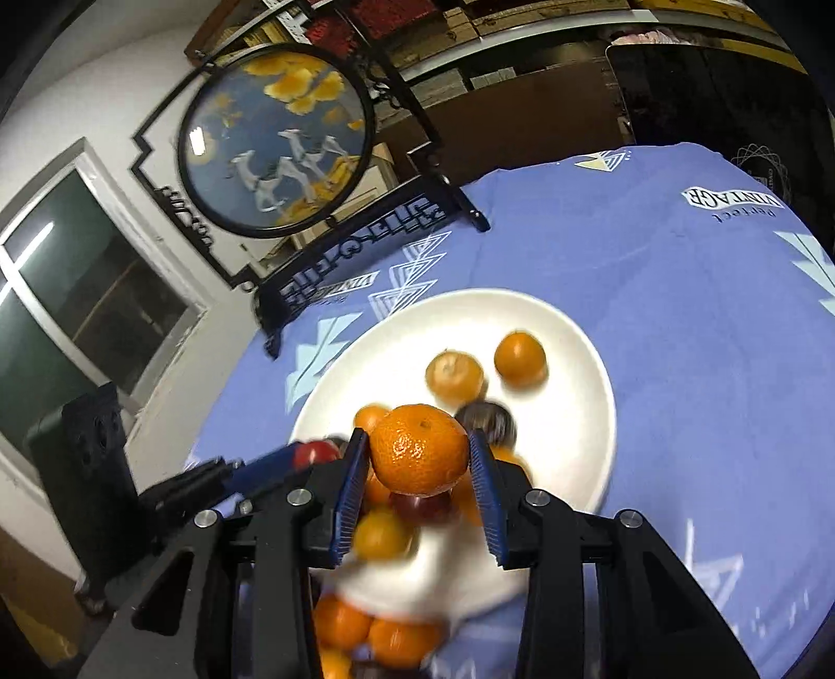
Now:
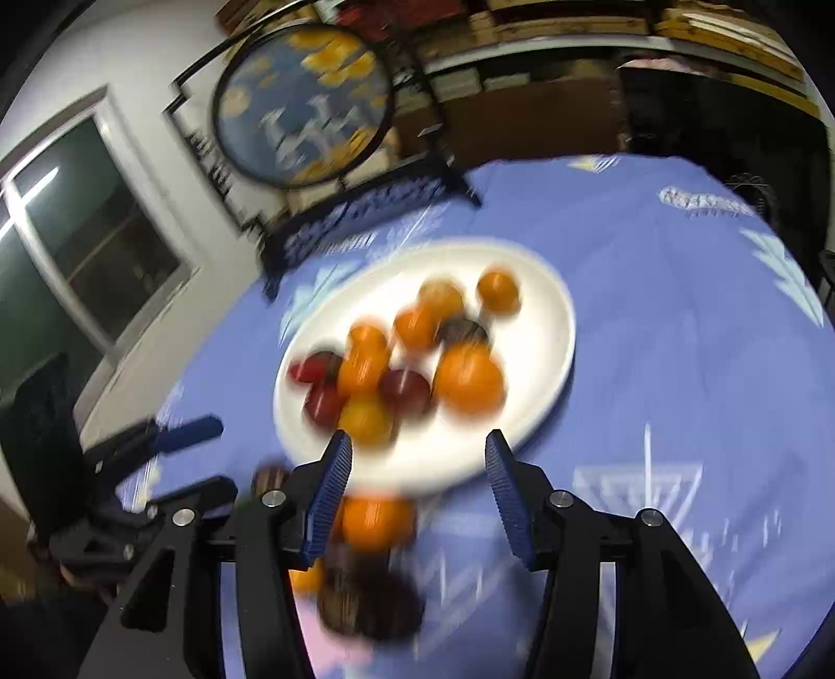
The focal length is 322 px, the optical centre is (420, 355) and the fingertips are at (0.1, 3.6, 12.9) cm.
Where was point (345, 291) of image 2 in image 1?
[349, 353]
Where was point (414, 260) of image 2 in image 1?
[420, 311]
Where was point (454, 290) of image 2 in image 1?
[468, 360]
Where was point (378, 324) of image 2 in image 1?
[386, 407]
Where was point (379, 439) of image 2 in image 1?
[396, 556]
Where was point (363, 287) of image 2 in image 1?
[368, 347]
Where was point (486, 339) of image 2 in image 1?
[511, 425]
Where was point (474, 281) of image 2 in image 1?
[491, 345]
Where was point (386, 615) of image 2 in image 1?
out of view
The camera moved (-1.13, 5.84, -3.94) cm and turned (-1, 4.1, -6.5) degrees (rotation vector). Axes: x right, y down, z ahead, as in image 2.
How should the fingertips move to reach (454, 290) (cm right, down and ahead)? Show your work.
Same point in image 1: (468, 360)
Lens distortion: small
Corrected for the turn = (468, 360) rotated by (1, -4.1, 6.5) degrees = (444, 358)
Disparity in y = 358 − 290 = 68 px
Pixels from centre = 358 − 355 = 3 px
Depth = (focal length × move down − pixels from centre × move ahead) / disparity = (322 × 5.84 − 3 × (-3.94)) / 68 = (1880.48 − (-11.82)) / 68 = 1892.3 / 68 = 27.8 cm
Right of the camera = (x − centre x) × depth / focal length = (454 − 420) × 27.8 / 322 = 2.9 cm
Down from the camera = (y − centre y) × depth / focal length = (290 − 355) × 27.8 / 322 = -5.6 cm
Offset = (right, down, depth) − fingertips = (2.9, -5.6, 27.8) − (0.1, 3.6, 12.9) = (2.8, -9.2, 14.9) cm
Between the fingers? no
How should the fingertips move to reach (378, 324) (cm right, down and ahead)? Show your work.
Same point in image 1: (386, 407)
Lens distortion: small
Corrected for the turn = (386, 407) rotated by (1, -4.1, 6.5) degrees = (357, 396)
Disparity in y = 396 − 324 = 72 px
Pixels from centre = 396 − 355 = 41 px
Depth = (focal length × move down − pixels from centre × move ahead) / disparity = (322 × 5.84 − 41 × (-3.94)) / 72 = (1880.48 − (-161.54)) / 72 = 2042.02 / 72 = 28.4 cm
Right of the camera = (x − centre x) × depth / focal length = (378 − 420) × 28.4 / 322 = -3.7 cm
Down from the camera = (y − centre y) × depth / focal length = (324 − 355) × 28.4 / 322 = -2.7 cm
Offset = (right, down, depth) − fingertips = (-3.7, -2.7, 28.4) − (0.1, 3.6, 12.9) = (-3.8, -6.3, 15.5) cm
Between the fingers? no
